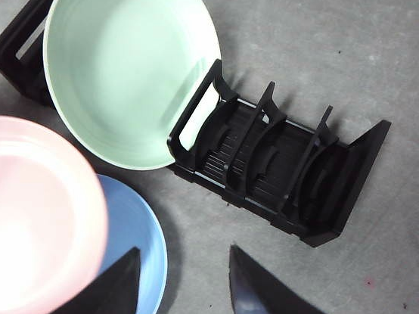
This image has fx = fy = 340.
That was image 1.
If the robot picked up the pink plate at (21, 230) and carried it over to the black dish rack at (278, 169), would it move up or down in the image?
up
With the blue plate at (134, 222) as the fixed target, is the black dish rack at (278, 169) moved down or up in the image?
down
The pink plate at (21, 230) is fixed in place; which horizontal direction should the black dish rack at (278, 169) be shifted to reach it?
left
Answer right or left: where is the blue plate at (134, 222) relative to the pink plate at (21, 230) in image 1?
right
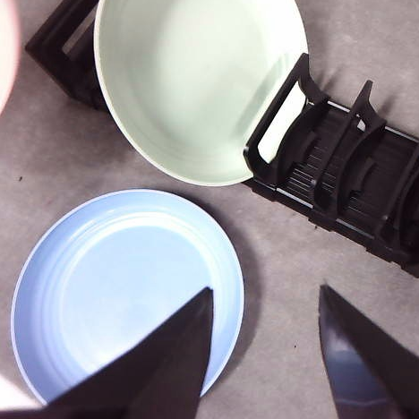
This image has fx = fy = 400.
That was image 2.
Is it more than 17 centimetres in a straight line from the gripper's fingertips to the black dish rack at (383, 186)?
yes
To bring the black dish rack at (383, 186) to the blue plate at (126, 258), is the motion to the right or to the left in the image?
left
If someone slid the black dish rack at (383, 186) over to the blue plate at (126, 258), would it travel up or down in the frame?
down
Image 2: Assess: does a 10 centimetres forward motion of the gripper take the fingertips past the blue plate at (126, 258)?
no
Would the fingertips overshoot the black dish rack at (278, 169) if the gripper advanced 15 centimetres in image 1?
no
